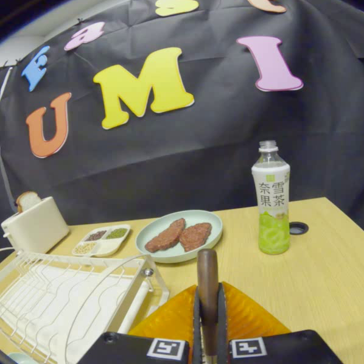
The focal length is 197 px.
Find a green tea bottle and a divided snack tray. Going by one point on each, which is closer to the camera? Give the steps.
Green tea bottle: pixel (273, 198), depth ≈ 29.5 cm
Divided snack tray: pixel (102, 240), depth ≈ 46.2 cm
Compare the depths: 29.5 < 46.2
Closer: green tea bottle
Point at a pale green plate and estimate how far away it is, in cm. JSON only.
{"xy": [180, 235], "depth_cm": 42.8}
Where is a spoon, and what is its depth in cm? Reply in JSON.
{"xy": [207, 280], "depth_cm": 12.4}
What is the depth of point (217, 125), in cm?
53.9
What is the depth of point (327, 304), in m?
0.203
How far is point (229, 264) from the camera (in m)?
0.341
